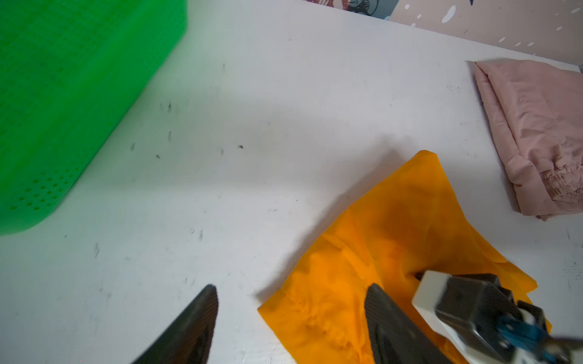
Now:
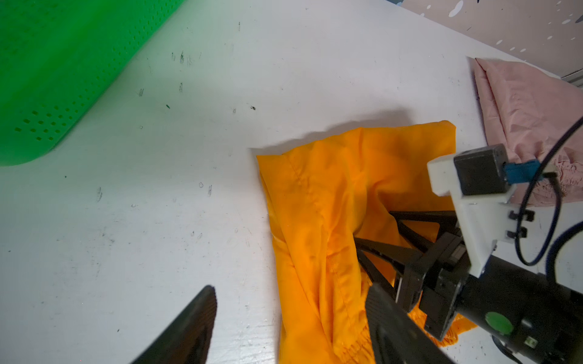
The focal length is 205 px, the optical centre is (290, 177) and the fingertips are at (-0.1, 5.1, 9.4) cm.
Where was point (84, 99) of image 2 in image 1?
[77, 164]
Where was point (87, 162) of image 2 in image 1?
[85, 219]
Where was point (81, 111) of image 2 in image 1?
[76, 174]
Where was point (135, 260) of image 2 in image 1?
[131, 312]
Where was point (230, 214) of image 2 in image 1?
[221, 258]
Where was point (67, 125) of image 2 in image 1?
[64, 189]
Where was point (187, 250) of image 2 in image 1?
[180, 297]
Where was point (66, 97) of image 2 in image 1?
[56, 169]
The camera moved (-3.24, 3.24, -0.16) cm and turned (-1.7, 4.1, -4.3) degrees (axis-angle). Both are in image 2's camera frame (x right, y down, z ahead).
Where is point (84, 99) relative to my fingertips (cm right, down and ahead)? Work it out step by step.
Same point in image 1: (77, 164)
Lens distortion: small, but non-square pixels can throw off triangulation
Depth by eye ≈ 18.4 cm
Right of the camera ≈ -18.5 cm
Down from the camera ≈ -6.6 cm
From the fingertips = (right, down, depth) − fingertips = (-18.5, -6.6, 18.4) − (-0.1, 5.1, 9.4) = (-18.4, -11.7, 9.0) cm
Between the fingers? no
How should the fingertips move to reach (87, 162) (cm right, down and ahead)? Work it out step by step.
Same point in image 1: (85, 219)
Lens distortion: small, but non-square pixels can throw off triangulation
Depth by eye ≈ 19.7 cm
Right of the camera = (x − centre x) × depth / focal length = (87 − 290) × 19.7 / 205 = -19.5 cm
Down from the camera = (y − centre y) × depth / focal length = (162 − 177) × 19.7 / 205 = -1.4 cm
From the fingertips = (right, down, depth) − fingertips = (-19.5, -1.4, 19.7) − (-0.1, 5.1, 9.4) = (-19.4, -6.5, 10.3) cm
Between the fingers? no
